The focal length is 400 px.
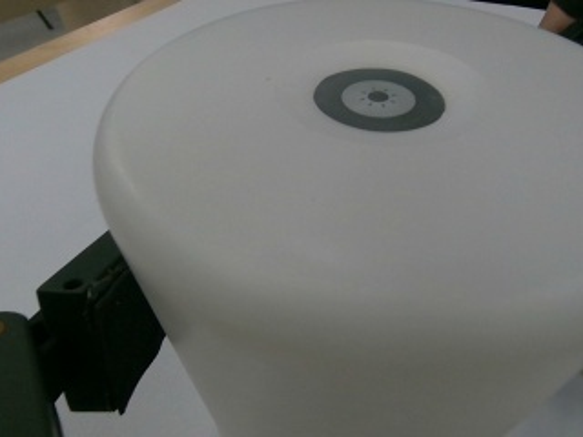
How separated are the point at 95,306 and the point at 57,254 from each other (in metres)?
0.15

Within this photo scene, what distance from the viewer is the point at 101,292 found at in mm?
67

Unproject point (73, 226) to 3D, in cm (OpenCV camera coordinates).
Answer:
(-11.3, 0.4, 21.0)

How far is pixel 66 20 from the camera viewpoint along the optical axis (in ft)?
6.09

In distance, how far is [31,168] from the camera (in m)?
0.24

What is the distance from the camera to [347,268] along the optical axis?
0.135ft

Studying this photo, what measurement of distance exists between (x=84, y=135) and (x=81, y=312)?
23.6cm

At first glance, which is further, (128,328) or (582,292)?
(128,328)

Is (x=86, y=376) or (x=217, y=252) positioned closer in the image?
(x=217, y=252)

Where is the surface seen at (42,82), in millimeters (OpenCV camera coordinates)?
(-194, -107, 317)

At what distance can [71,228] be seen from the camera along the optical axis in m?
0.21

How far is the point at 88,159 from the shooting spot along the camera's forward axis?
249 mm

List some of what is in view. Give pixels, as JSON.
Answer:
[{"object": "cup", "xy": [392, 237]}]

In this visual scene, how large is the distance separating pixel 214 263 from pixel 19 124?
0.993ft

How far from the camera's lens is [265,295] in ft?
0.13

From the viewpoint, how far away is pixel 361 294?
0.04 m

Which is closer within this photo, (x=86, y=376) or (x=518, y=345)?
(x=518, y=345)

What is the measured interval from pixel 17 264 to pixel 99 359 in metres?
0.16
